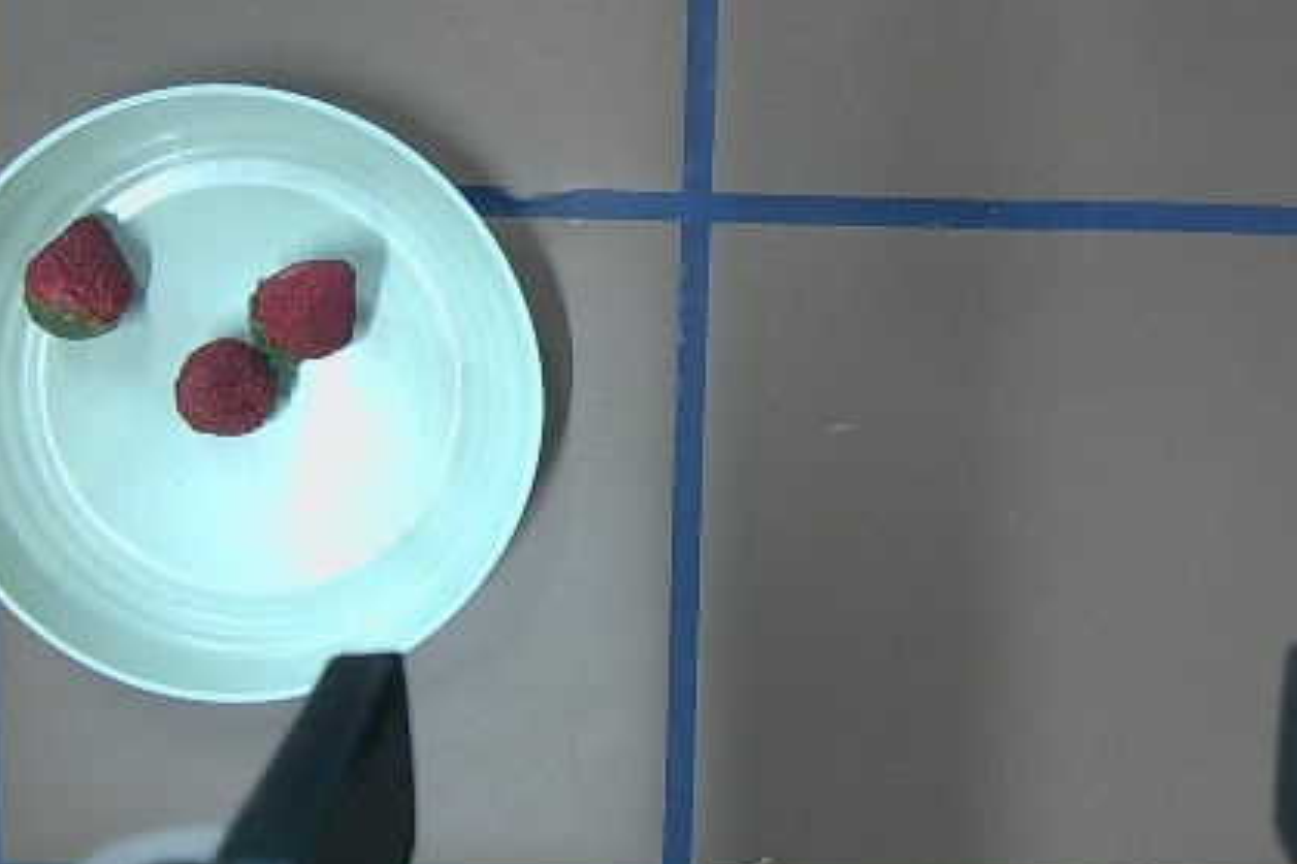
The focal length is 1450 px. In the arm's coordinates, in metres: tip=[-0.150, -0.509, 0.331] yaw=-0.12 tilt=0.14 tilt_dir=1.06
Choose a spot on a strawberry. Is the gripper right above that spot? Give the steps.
Strawberry: pixel (75, 277)
Spot straight below the gripper: (742, 372)
Offset right in the picture: about -0.209 m
Offset up in the picture: about 0.035 m
Picture right, in the arm's axes = (cos(yaw), sin(yaw)) = (cos(-0.12), sin(-0.12)) = (0.993, -0.120)
Picture up, in the arm's axes = (-sin(yaw), cos(yaw)) = (0.120, 0.993)
Move = offset right * picture right + offset up * picture up = -0.209 * (0.993, -0.120) + 0.035 * (0.120, 0.993) = (-0.203, 0.060) m
Goal = tip + move = (-0.150, -0.509) + (-0.203, 0.060) = (-0.353, -0.449) m
Length of the move = sqrt((-0.203)^2 + 0.060^2) = 0.212 m
Lined up (within 0.02 m)? 0.212 >= 0.02, so no
